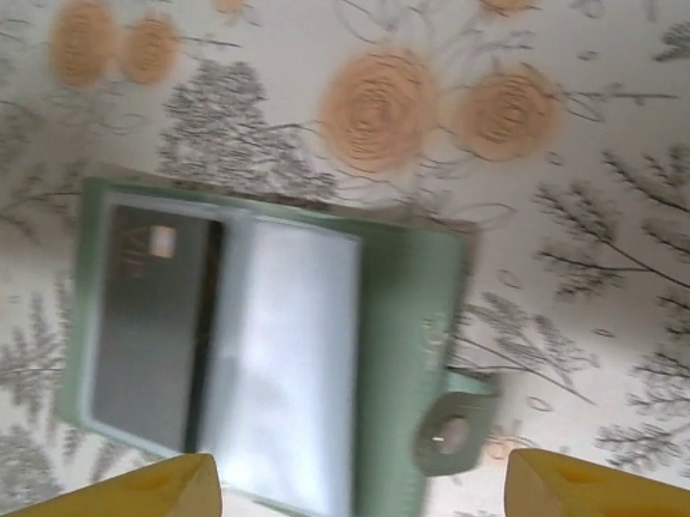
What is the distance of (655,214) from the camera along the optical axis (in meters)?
0.145

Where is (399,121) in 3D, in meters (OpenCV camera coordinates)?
(0.018, -0.044, 0.177)

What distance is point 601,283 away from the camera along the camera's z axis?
15.0 cm

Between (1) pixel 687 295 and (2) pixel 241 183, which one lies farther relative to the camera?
(2) pixel 241 183

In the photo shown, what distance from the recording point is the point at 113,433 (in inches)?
8.58

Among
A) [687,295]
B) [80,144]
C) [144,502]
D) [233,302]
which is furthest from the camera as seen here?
[80,144]

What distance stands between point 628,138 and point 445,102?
0.054 meters

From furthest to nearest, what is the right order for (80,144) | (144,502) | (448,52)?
(80,144) → (448,52) → (144,502)

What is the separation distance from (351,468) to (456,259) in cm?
7.4

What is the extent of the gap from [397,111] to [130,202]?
10.8 centimetres

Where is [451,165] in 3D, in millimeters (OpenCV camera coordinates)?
(33, -29, 170)

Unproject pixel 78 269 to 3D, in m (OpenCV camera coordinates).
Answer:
(-0.115, 0.005, 0.238)

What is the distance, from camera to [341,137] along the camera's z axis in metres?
0.186

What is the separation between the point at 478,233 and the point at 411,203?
2.3 centimetres

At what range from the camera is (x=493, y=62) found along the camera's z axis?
0.165 m

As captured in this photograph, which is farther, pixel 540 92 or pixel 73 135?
pixel 73 135

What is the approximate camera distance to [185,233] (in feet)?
0.649

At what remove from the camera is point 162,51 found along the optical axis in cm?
22.1

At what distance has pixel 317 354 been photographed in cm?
18.1

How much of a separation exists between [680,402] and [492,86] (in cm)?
10.2

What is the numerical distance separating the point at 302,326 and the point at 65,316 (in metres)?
0.123

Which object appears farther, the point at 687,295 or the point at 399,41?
the point at 399,41

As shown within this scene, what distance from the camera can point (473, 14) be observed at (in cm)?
16.8
